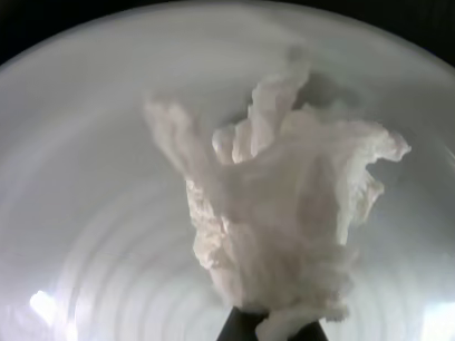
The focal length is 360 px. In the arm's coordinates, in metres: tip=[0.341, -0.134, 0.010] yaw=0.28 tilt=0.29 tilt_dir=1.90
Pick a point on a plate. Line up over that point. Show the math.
Plate: at (66, 284)
Going straight down, the gripper lands at: (273, 269)
Offset right in the image ≈ -0.063 m
Offset up in the image ≈ -0.006 m
Image right, in the arm's axes = (cos(yaw), sin(yaw)) = (cos(0.28), sin(0.28)) = (0.961, 0.276)
Image up, in the arm's axes = (-sin(yaw), cos(yaw)) = (-0.276, 0.961)
Move = offset right · image right + offset up · image up = -0.063 · (0.961, 0.276) + (-0.006) · (-0.276, 0.961) = (-0.059, -0.023) m
New position = tip + move = (0.341, -0.134) + (-0.059, -0.023) = (0.282, -0.157) m
Distance to move = √((-0.059)² + (-0.023)²) = 0.063 m
Lined up already (within 0.02 m)? 0.063 ≥ 0.02, so no
